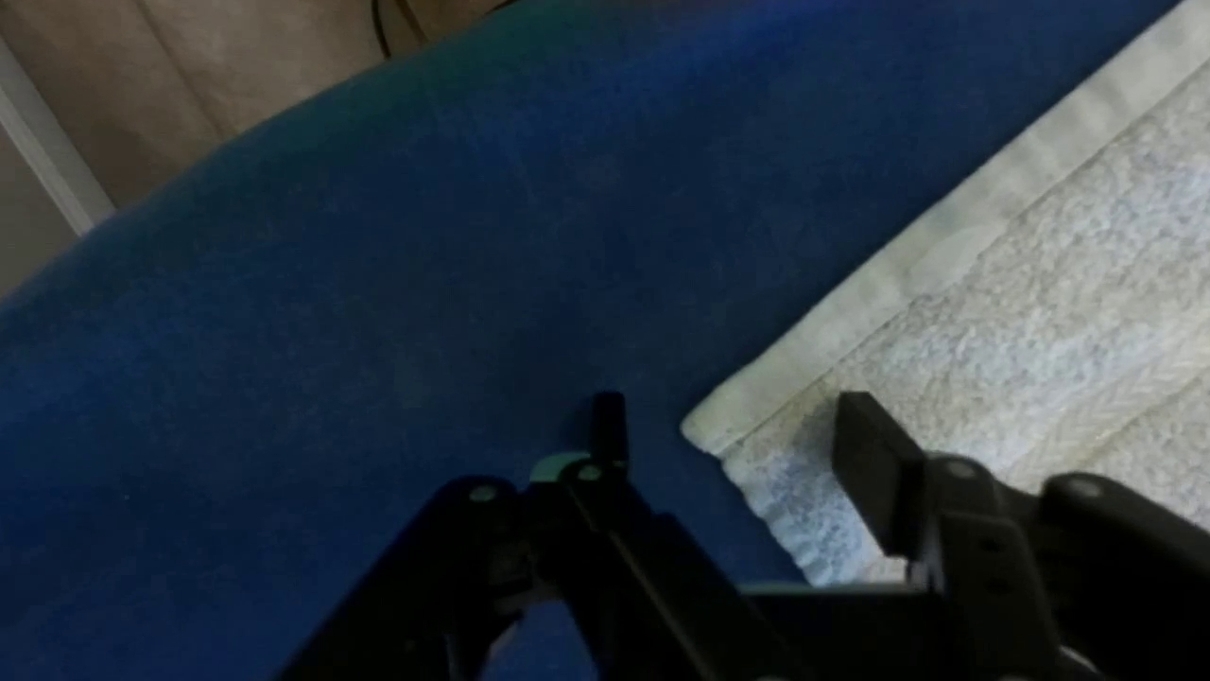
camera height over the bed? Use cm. It's 16.5 cm up.
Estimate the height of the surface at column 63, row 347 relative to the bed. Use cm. It's 0.0 cm up.
